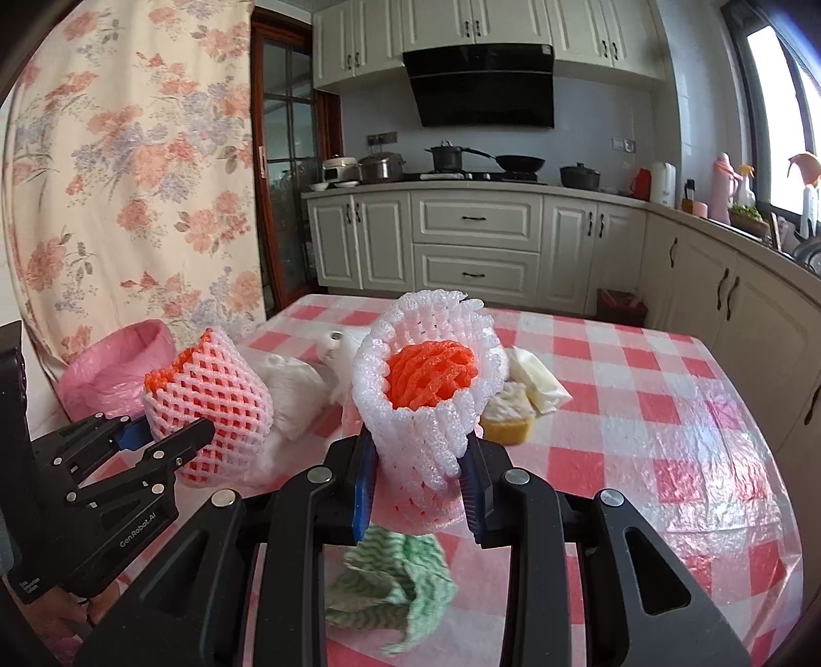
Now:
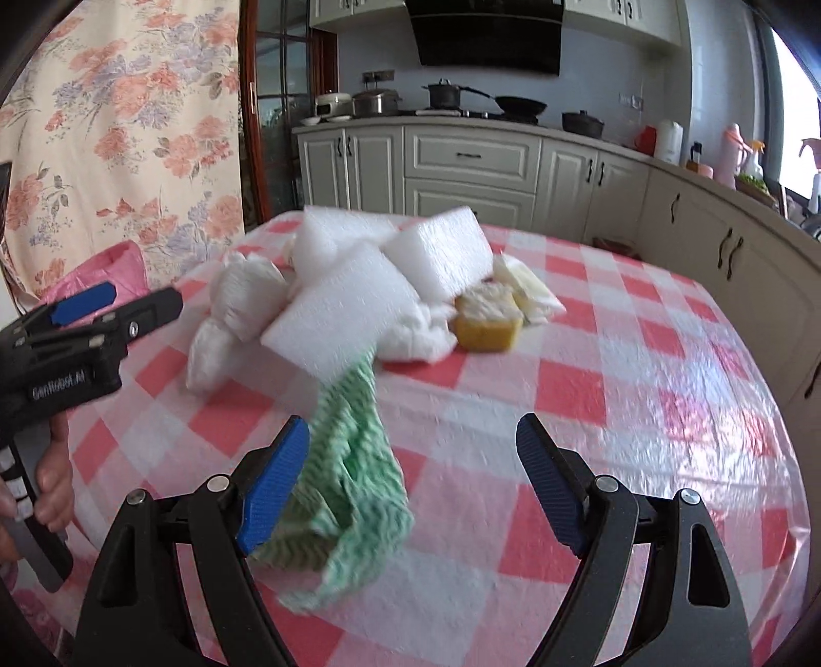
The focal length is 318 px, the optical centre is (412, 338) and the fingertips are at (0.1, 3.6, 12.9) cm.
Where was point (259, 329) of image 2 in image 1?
[305, 428]
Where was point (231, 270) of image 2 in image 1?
[276, 377]
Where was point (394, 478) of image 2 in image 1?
[437, 556]
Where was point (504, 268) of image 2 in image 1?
[517, 364]
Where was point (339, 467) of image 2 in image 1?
[399, 554]
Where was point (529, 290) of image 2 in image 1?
[540, 383]
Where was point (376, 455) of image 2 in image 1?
[423, 540]
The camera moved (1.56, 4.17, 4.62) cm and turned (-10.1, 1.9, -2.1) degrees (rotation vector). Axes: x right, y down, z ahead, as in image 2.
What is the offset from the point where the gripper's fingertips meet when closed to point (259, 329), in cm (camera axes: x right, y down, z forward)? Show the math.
Match in image 1: (305, 428)
Lens distortion: too large to triangulate
Depth by eye ≈ 25.7 cm
Right of the camera ≈ -13.5 cm
Down from the camera ≈ -0.9 cm
From the fingertips = (right, down, depth) - fingertips = (-13.5, -0.9, 25.7) - (0.1, 3.6, 12.9) = (-13.6, -4.5, 12.8) cm
Would closing now pinch that exact spot? no
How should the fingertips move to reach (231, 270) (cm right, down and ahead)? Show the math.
Match in image 1: (276, 377)
Lens distortion: too large to triangulate
Depth by eye ≈ 24.0 cm
Right of the camera ≈ -15.8 cm
Down from the camera ≈ -6.0 cm
From the fingertips = (right, down, depth) - fingertips = (-15.8, -6.0, 24.0) - (0.1, 3.6, 12.9) = (-15.9, -9.6, 11.1) cm
Would closing now pinch that exact spot? no
